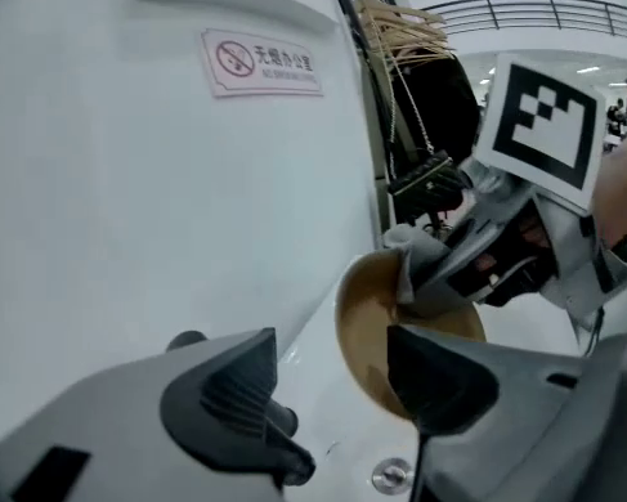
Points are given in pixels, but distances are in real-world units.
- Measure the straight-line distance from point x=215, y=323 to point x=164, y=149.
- 0.215 m
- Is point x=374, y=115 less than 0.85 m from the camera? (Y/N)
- Y
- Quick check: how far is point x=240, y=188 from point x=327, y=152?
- 0.218 m
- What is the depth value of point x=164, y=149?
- 0.172 m
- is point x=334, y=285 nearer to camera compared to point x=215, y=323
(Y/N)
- N
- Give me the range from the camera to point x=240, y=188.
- 0.249 m
